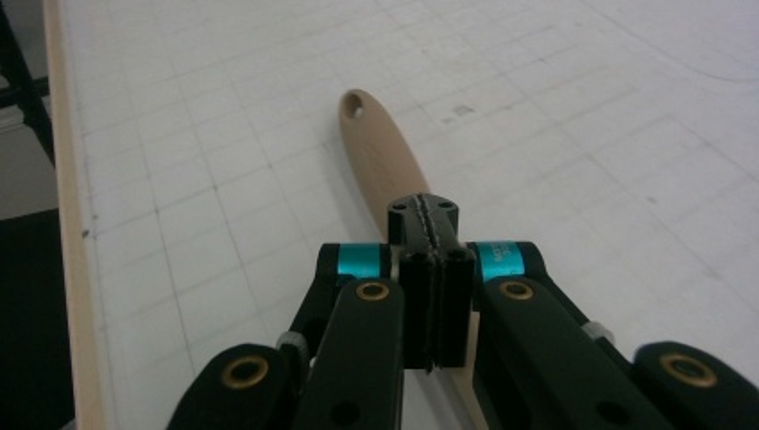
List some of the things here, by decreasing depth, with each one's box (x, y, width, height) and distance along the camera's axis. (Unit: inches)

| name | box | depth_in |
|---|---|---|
| black chair | [0, 210, 73, 220] | 7.5 |
| wooden spatula | [338, 90, 149, 338] | 5.7 |

